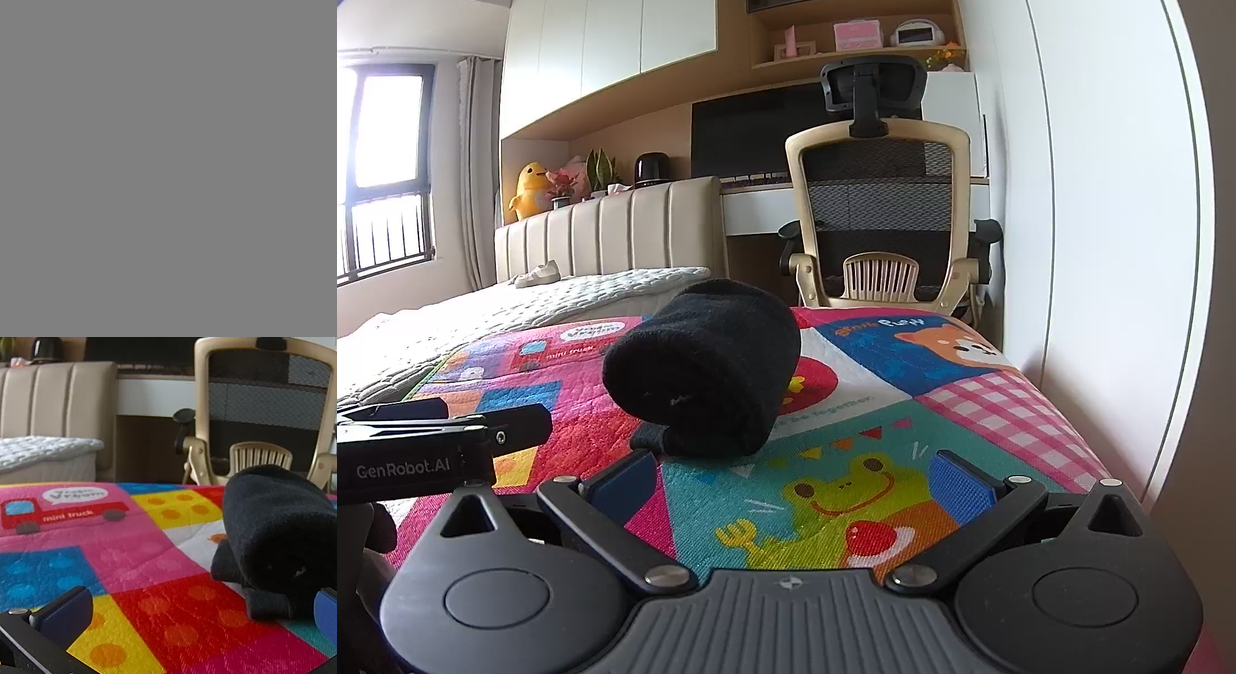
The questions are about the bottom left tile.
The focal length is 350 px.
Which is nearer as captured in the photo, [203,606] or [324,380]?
[203,606]

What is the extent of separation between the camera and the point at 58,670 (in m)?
0.069

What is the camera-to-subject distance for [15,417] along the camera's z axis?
57.73 inches

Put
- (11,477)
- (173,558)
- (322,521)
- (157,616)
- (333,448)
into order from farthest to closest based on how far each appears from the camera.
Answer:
(333,448), (11,477), (173,558), (157,616), (322,521)

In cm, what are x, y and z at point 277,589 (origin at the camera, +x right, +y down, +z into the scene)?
(8.0, 6.3, 24.7)

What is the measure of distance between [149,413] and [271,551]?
128.3cm

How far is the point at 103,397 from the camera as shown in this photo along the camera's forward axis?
138.3 centimetres

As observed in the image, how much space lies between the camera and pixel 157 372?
5.501 feet

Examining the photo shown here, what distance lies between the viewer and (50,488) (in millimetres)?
473

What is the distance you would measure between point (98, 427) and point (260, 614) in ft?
4.204

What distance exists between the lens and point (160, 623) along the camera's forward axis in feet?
0.803

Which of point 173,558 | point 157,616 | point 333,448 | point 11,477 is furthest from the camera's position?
point 333,448

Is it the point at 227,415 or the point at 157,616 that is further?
the point at 227,415

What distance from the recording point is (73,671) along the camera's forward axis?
70 mm

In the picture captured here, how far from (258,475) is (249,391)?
2.727ft

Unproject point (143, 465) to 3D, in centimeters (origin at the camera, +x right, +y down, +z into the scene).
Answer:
(-13.3, -21.3, 186.3)

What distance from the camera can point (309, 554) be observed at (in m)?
0.238

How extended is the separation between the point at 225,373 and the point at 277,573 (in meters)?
0.934

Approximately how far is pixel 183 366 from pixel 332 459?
3.115 feet

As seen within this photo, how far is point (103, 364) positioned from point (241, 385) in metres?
0.632

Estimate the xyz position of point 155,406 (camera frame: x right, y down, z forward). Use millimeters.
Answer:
(-57, -414, 1421)

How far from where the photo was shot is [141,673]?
0.193 metres

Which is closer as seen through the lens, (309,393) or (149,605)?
(149,605)
